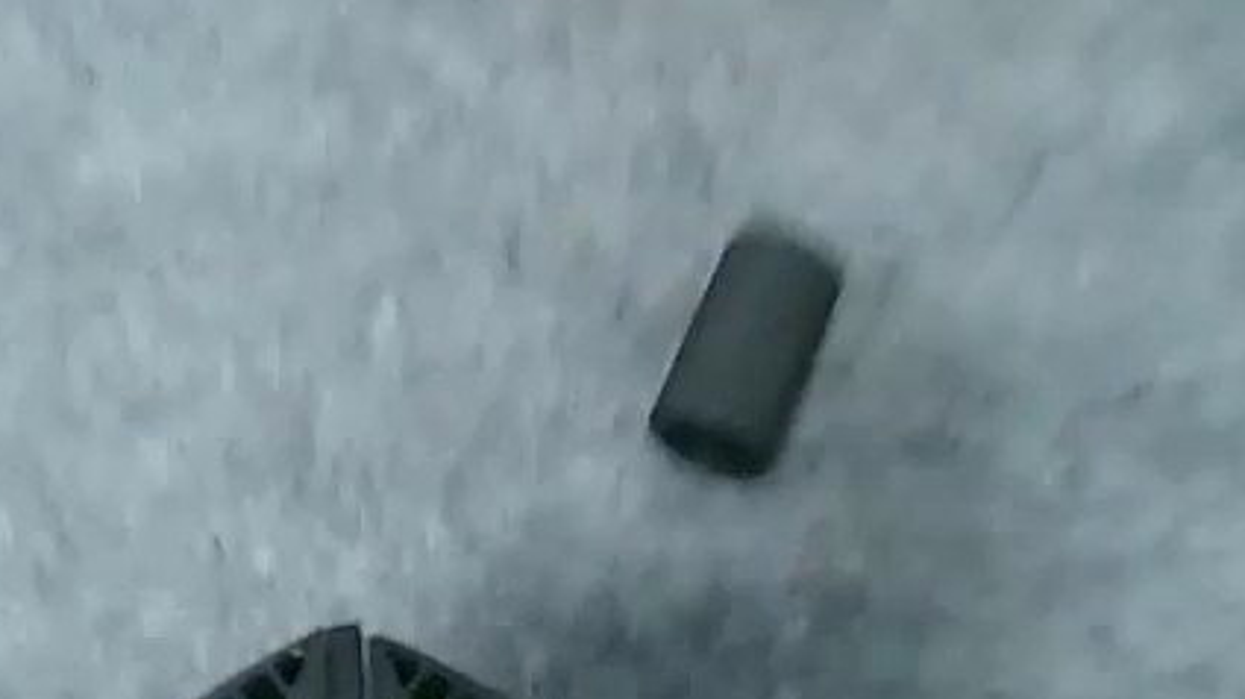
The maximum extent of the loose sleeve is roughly 3.5 cm.
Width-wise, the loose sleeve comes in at 1.8 cm.
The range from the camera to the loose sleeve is 18.2 cm.
